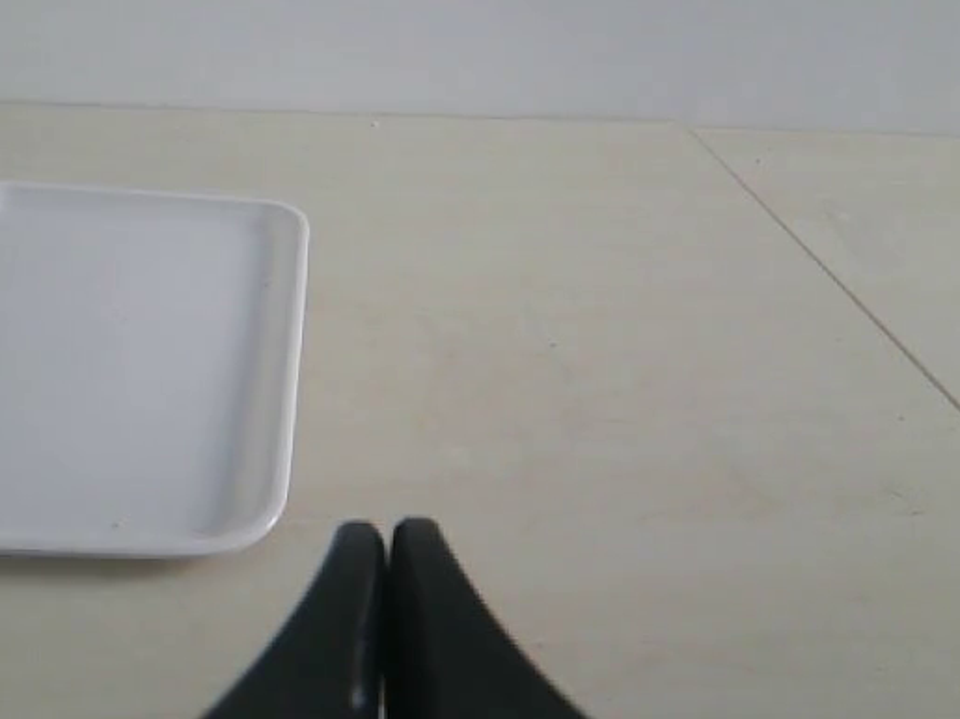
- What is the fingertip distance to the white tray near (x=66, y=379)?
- 322 mm.
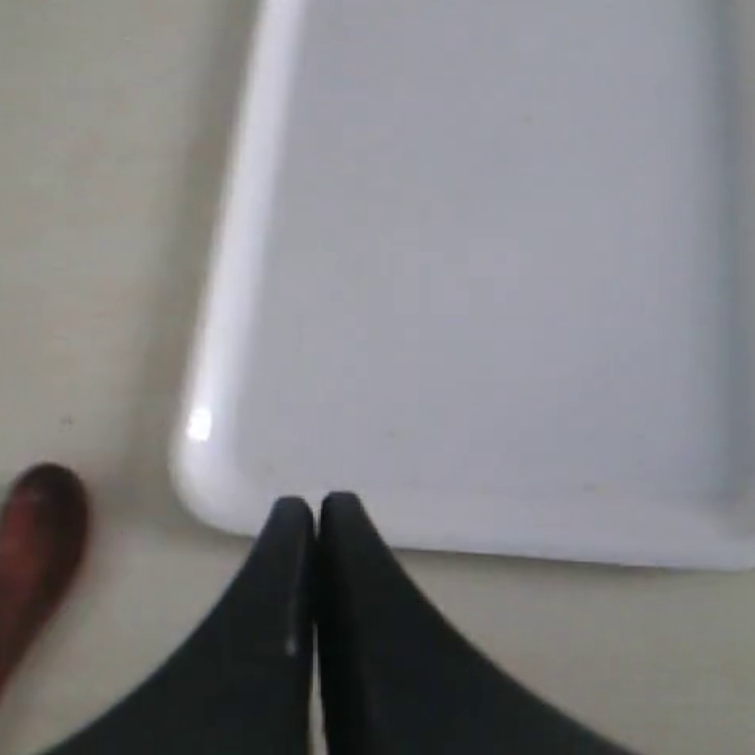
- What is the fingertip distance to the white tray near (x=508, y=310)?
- 159 mm.
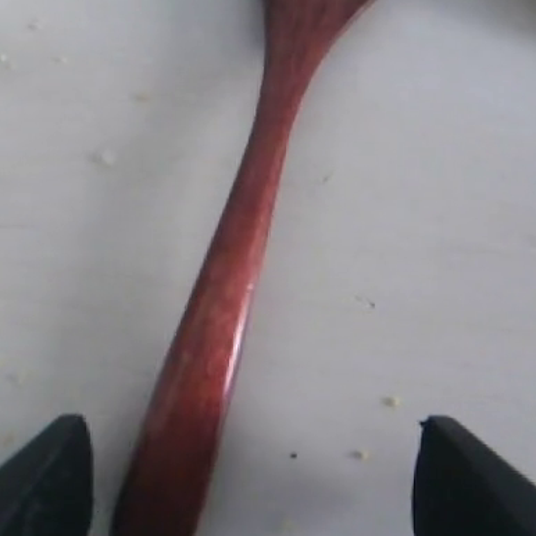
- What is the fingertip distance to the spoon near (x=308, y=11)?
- 107 mm.
